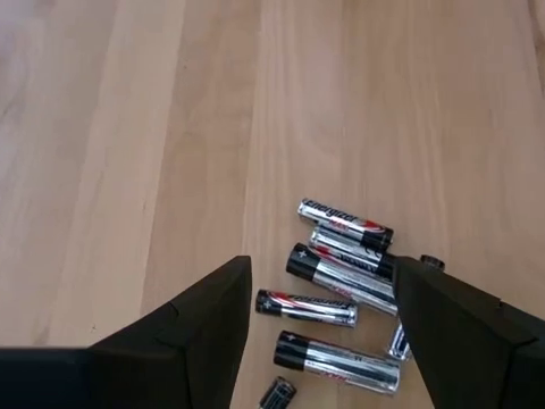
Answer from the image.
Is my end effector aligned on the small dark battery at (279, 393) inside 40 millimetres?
No.

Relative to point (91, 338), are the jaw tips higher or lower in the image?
Higher.

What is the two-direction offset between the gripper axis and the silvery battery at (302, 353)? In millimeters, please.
8 millimetres left and 49 millimetres down.

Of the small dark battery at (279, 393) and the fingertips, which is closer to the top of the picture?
The fingertips.

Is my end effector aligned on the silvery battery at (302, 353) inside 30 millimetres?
No.

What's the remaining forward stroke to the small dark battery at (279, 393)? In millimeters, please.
16 millimetres.

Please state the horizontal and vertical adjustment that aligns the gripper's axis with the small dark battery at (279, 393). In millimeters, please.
17 millimetres left and 65 millimetres down.

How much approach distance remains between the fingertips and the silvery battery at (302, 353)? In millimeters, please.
21 millimetres.

